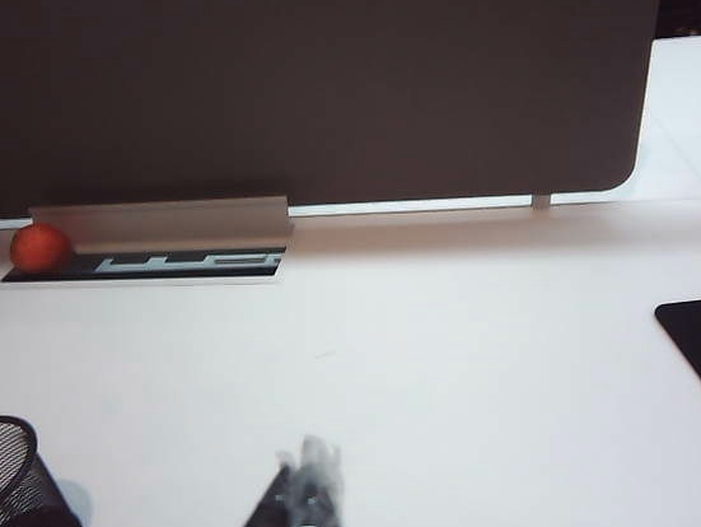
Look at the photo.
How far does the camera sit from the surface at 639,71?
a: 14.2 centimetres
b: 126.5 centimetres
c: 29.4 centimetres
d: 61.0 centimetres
d

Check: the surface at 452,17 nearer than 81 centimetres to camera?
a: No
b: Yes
b

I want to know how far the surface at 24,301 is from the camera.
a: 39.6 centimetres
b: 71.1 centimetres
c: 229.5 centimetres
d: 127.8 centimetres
b

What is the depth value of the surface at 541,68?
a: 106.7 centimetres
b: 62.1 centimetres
b

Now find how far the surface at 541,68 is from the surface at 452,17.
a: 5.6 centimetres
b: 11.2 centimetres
b

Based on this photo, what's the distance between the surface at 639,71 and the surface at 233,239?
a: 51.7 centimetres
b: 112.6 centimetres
a

